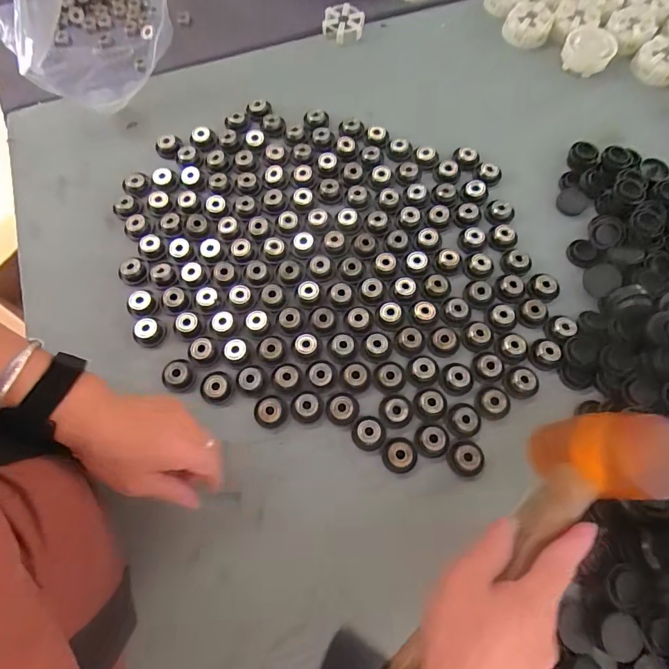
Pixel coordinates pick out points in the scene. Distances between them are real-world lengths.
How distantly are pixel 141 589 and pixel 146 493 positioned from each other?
0.274ft

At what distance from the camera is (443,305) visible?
442 mm

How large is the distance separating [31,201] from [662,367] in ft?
2.331

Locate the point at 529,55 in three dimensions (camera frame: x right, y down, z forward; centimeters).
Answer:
(27.4, -39.2, 58.2)

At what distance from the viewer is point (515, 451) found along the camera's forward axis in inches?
14.96

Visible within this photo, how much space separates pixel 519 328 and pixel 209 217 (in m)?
0.367

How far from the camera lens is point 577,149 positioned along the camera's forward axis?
0.500 metres

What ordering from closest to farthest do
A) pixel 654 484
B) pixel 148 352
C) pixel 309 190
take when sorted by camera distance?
pixel 654 484 → pixel 148 352 → pixel 309 190

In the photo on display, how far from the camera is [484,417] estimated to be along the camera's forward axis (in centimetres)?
40.1

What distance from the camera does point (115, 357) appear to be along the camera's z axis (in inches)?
16.89

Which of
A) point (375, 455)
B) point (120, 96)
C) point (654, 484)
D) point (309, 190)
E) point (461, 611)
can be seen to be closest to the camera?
point (461, 611)

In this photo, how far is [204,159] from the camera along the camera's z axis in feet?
1.675

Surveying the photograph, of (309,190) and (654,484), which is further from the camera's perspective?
(309,190)

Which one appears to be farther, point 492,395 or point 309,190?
point 309,190

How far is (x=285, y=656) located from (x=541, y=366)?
0.345 m

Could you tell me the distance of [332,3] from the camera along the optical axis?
1.869ft

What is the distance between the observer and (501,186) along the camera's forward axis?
495mm

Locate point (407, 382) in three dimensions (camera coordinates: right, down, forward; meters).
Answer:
(0.072, 0.048, 0.408)

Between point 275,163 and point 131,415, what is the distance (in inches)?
13.58

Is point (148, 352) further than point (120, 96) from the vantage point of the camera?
No

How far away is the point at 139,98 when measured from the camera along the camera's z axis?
0.557 meters

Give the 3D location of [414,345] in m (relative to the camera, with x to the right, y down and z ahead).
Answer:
(0.081, 0.012, 0.419)

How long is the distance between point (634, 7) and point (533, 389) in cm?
57.8
